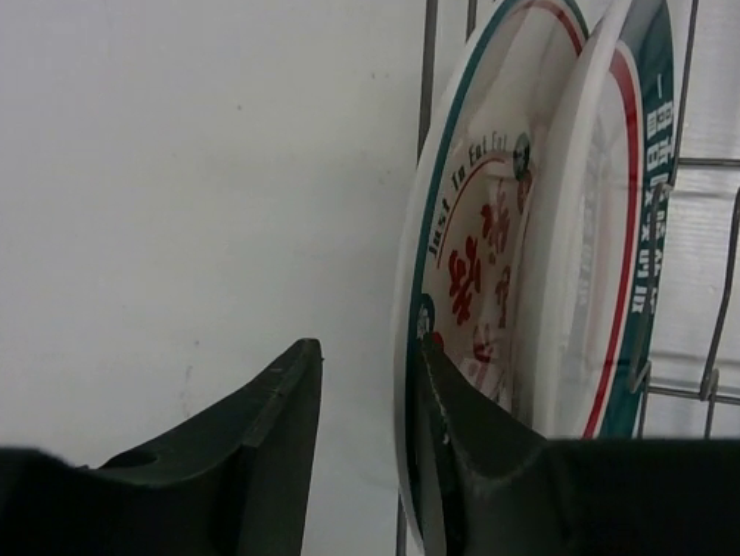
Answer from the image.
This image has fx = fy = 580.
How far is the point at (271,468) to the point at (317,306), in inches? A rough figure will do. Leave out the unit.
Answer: 10
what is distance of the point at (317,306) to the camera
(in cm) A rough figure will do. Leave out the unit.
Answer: 34
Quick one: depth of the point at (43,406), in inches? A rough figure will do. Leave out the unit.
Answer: 17
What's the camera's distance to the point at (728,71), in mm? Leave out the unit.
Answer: 262
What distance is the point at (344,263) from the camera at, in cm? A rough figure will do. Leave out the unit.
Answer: 33
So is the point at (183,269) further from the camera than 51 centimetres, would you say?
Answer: No.
